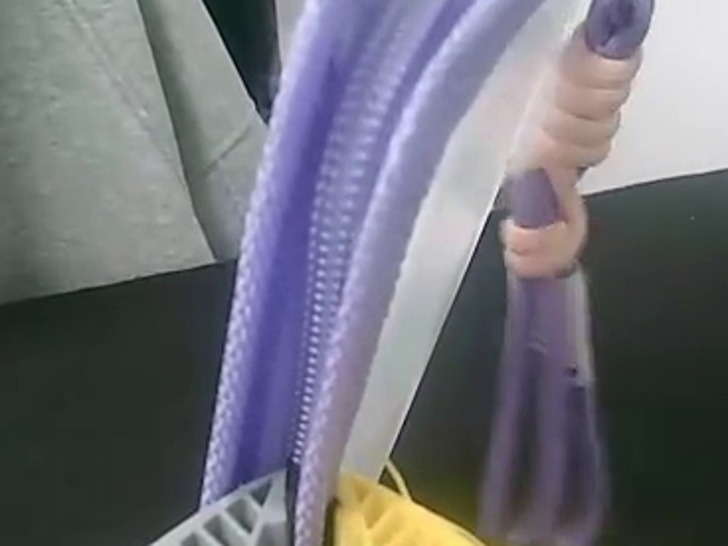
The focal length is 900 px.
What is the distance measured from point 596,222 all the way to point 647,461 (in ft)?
0.66

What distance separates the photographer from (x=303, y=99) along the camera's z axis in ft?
0.40

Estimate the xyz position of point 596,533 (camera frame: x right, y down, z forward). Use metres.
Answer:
(0.077, 0.086, 0.293)

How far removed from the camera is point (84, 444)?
1.154 feet

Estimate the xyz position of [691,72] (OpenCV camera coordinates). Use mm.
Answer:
(415, -254, 1154)

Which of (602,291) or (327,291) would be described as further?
(602,291)

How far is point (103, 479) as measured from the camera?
33.2 centimetres

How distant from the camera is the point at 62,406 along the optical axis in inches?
14.74

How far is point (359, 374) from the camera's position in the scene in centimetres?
12.8

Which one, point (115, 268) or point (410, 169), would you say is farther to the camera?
point (115, 268)

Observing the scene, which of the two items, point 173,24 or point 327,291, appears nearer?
point 327,291

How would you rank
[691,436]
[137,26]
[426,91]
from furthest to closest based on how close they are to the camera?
[137,26] → [691,436] → [426,91]

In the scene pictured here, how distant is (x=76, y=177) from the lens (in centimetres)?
49.2

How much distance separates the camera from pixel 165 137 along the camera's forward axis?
51.4 cm

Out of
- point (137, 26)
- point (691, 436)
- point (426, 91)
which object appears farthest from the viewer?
point (137, 26)

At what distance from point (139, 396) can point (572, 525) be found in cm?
18.7

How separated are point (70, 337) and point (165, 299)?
0.161ft

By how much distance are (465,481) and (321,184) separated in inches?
8.45

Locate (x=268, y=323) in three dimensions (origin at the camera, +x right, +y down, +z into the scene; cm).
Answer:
(-1.4, 0.7, 13.0)

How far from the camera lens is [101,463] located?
34.1cm

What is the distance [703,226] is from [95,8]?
0.34 m

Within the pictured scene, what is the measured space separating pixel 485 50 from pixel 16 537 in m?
0.26

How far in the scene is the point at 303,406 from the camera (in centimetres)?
13.2
